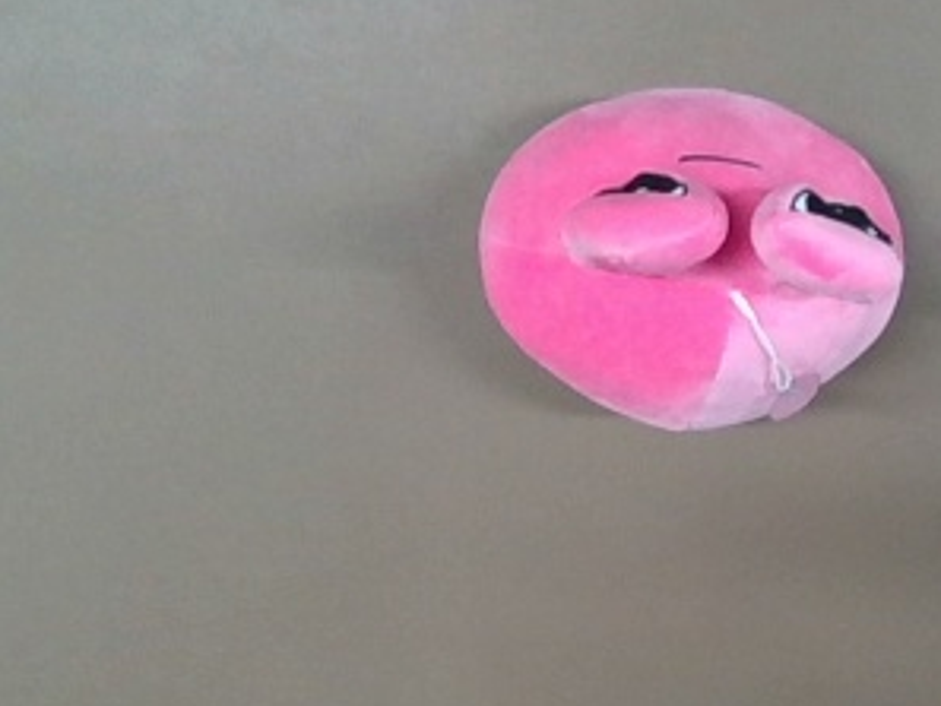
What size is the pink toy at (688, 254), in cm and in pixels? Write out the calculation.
Real span: about 17.5 cm
Edges: (508, 164), (868, 344)
Span in pixels = sqrt((868 - 508)^2 + (344 - 164)^2) = 402 px
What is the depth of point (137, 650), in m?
0.662
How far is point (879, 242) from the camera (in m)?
0.449
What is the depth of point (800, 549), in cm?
64.1
